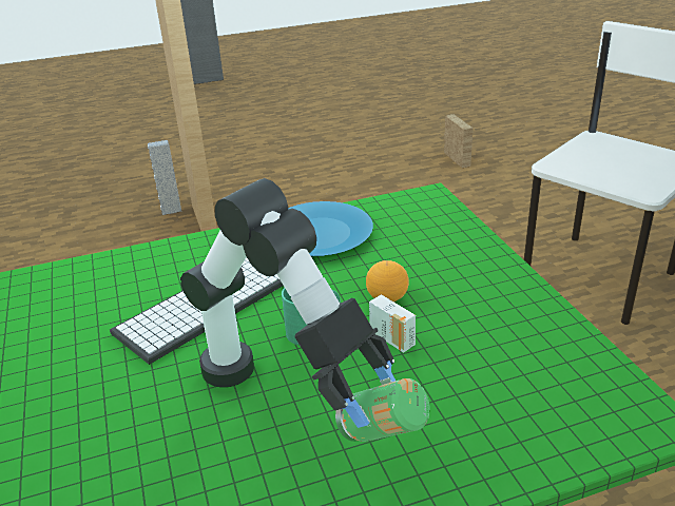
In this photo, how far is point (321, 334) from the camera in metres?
0.91

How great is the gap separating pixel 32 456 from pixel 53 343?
278 millimetres

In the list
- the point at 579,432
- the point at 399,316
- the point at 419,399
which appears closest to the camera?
the point at 419,399

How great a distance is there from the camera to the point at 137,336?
50.26 inches

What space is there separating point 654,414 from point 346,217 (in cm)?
79.6

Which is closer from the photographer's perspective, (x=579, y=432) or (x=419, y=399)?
(x=419, y=399)

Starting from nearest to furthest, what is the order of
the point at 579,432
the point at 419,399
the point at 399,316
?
the point at 419,399, the point at 579,432, the point at 399,316

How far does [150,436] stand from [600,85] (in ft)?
6.59

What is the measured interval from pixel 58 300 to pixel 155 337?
27.7 centimetres

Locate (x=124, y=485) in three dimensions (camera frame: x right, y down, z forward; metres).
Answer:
(-0.306, 0.335, 1.013)

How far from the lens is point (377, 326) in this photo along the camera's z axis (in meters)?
1.26

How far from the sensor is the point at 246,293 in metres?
1.37

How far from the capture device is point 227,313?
3.677 ft

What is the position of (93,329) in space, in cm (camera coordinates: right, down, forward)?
(-46.1, 14.4, 132.7)

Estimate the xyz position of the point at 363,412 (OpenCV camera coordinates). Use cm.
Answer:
(3.4, 21.2, 92.9)

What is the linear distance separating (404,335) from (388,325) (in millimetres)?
37

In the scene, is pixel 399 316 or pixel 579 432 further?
pixel 399 316

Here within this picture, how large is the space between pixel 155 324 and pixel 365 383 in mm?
419

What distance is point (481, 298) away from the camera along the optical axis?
1350 millimetres

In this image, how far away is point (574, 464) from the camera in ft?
3.29

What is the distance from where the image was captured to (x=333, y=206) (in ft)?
5.45

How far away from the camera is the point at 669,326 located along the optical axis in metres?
2.30
